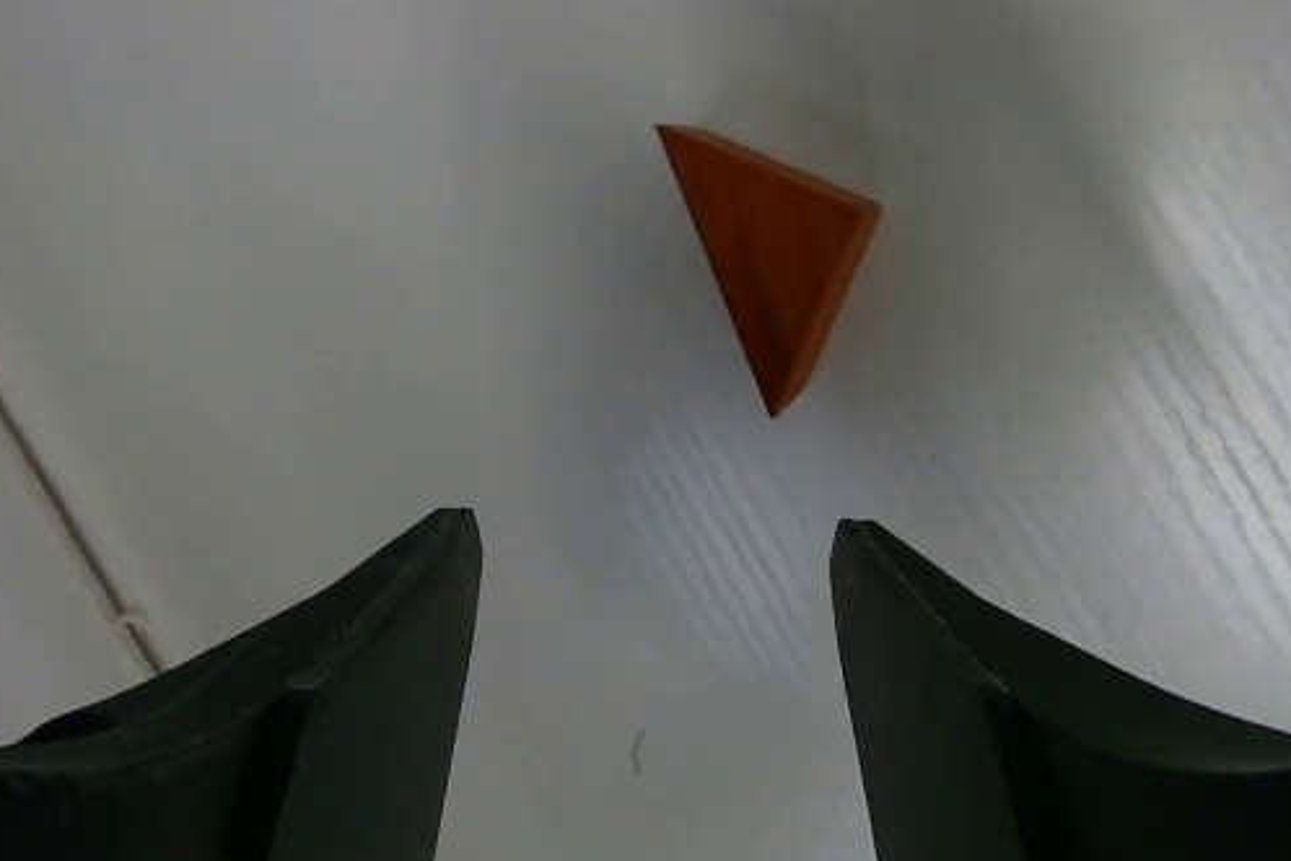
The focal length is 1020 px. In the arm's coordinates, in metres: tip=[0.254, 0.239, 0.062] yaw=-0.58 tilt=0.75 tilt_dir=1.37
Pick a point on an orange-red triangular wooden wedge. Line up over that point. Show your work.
Orange-red triangular wooden wedge: pixel (786, 234)
Spot straight below the gripper: (765, 445)
Offset right in the image ~ 0.011 m
Offset up in the image ~ 0.045 m
Image right, in the arm's axes = (cos(yaw), sin(yaw)) = (cos(-0.58), sin(-0.58)) = (0.836, -0.548)
Image up, in the arm's axes = (-sin(yaw), cos(yaw)) = (0.548, 0.836)
Move = offset right * image right + offset up * image up = 0.011 * (0.836, -0.548) + 0.045 * (0.548, 0.836) = (0.034, 0.032) m
New position = tip + move = (0.254, 0.239) + (0.034, 0.032) = (0.288, 0.271) m
Length of the move = sqrt(0.034**2 + 0.032**2) = 0.047 m
Lined up already (within 0.02 m)? 0.047 >= 0.02, so no
